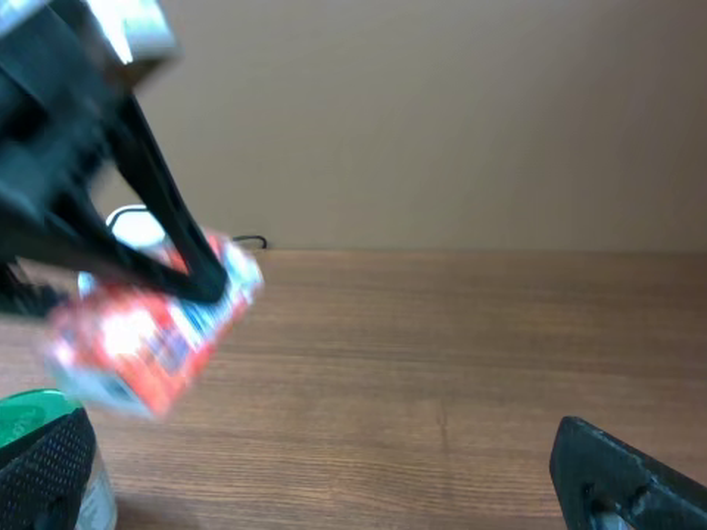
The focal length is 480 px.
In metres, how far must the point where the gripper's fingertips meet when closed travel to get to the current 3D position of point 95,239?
0.083

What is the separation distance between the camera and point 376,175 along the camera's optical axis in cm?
59.8

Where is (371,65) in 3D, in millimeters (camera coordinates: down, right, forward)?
(-225, 20, 539)

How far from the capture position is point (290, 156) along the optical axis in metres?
0.587

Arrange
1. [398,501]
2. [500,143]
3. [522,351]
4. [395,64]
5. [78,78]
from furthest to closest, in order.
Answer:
[500,143]
[395,64]
[522,351]
[398,501]
[78,78]

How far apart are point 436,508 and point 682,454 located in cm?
18.1

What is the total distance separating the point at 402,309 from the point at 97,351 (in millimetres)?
390

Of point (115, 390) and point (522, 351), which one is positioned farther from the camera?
point (522, 351)

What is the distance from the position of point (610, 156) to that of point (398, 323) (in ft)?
1.104

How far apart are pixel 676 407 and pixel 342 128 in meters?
0.422

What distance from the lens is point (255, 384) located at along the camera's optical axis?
39.2 cm

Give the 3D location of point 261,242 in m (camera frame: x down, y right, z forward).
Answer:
(-0.031, -0.125, 0.641)

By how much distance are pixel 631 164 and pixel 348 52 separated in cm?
36.0

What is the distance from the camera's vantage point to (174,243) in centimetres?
16.0

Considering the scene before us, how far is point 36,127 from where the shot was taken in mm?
114

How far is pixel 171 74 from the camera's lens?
54.3cm

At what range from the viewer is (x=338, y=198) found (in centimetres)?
61.1

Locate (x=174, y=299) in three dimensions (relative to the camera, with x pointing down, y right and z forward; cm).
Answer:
(1.1, -5.8, 15.1)

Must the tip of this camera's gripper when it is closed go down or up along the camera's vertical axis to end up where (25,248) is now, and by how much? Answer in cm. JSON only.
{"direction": "up", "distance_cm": 3.9}

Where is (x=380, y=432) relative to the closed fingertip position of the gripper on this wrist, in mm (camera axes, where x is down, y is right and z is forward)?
(87, 26, 255)

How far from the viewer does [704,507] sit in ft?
0.208

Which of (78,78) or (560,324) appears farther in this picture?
(560,324)

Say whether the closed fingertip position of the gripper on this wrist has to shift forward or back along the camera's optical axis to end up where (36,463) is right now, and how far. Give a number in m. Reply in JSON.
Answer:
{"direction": "back", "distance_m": 0.021}

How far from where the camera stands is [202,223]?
2.066 feet

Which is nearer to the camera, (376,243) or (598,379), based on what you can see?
(598,379)

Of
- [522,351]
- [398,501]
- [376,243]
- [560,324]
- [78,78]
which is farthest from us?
[376,243]

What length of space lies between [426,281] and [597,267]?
0.708 ft
